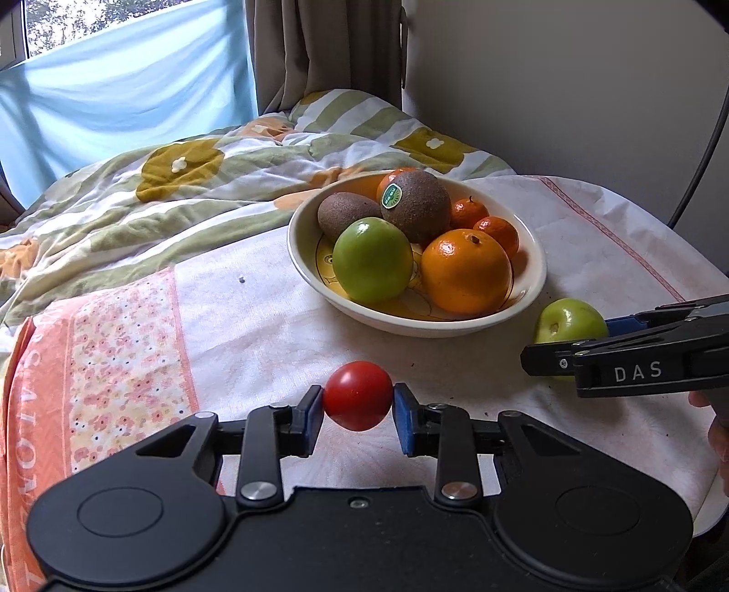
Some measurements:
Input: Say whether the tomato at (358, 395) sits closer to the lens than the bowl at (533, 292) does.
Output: Yes.
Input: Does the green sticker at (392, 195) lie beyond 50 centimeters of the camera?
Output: No.
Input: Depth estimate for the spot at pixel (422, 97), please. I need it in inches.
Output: 45.8 inches.
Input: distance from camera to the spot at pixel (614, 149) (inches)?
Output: 24.4 inches.
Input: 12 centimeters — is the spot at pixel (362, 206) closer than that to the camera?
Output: No.
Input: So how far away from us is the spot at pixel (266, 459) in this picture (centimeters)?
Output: 7.4 centimeters.
